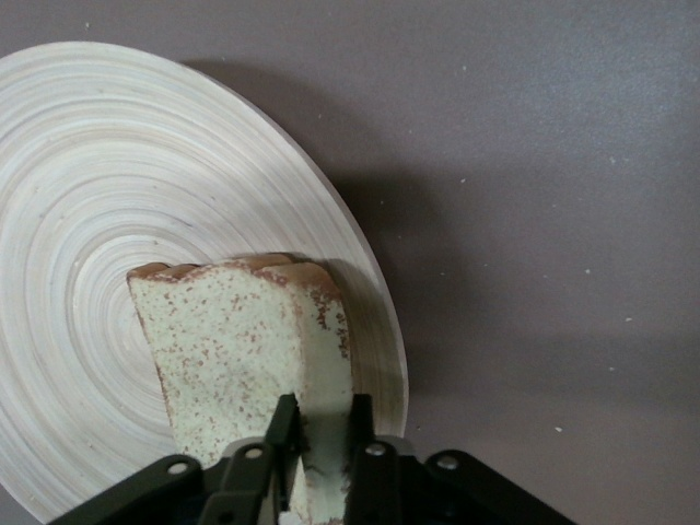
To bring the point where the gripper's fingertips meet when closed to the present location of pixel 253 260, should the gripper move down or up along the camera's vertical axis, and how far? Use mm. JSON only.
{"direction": "up", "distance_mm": 61}

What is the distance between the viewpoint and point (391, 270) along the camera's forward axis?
209 millimetres

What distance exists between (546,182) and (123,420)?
279 millimetres

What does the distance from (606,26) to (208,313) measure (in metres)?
0.192

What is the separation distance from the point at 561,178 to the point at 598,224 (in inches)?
0.98

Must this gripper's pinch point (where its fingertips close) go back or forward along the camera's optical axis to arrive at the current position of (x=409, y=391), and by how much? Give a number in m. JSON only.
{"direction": "forward", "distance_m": 0.057}

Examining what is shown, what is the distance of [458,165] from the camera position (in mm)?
188

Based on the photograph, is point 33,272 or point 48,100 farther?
point 33,272

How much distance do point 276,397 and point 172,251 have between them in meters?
0.109

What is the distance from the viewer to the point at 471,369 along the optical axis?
0.208 meters

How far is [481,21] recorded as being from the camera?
17.1cm

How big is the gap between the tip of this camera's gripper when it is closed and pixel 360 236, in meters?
0.072

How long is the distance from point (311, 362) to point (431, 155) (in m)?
0.106

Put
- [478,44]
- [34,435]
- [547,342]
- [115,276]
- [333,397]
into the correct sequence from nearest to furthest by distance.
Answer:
1. [333,397]
2. [478,44]
3. [547,342]
4. [115,276]
5. [34,435]

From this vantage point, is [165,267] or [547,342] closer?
[547,342]

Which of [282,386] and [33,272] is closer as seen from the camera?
[282,386]

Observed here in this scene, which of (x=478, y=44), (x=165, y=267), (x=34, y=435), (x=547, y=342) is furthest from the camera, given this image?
(x=34, y=435)

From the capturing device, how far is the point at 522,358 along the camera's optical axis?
0.200 m

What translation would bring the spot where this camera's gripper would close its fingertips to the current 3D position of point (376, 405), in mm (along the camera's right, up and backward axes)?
(21, -1, -19)

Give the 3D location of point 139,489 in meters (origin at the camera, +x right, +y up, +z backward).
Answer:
(-0.051, -0.054, -0.101)

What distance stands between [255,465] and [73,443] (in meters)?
0.234

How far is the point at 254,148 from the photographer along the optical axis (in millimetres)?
173

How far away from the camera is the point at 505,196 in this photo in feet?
0.606

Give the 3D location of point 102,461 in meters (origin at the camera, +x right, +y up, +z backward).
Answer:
(-0.162, -0.128, -0.272)

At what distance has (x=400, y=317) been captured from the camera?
0.699ft

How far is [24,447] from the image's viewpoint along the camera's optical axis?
0.276 m

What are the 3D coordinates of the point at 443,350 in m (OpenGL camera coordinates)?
(0.045, -0.043, -0.211)
